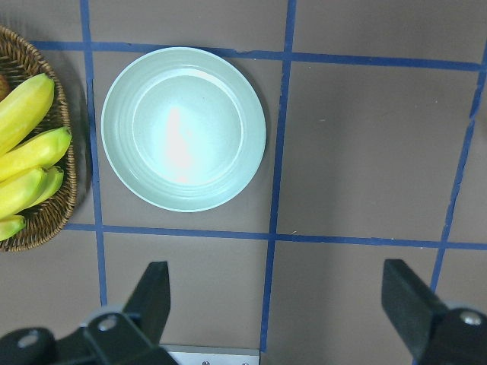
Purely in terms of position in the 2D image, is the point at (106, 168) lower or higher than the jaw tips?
higher
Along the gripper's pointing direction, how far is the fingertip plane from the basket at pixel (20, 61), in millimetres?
281
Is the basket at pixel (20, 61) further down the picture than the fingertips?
no
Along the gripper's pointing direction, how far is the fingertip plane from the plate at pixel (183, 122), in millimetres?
297
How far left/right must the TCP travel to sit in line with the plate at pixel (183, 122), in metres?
0.100 left
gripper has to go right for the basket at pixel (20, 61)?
no
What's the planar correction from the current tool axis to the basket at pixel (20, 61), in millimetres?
286 left and 124 up
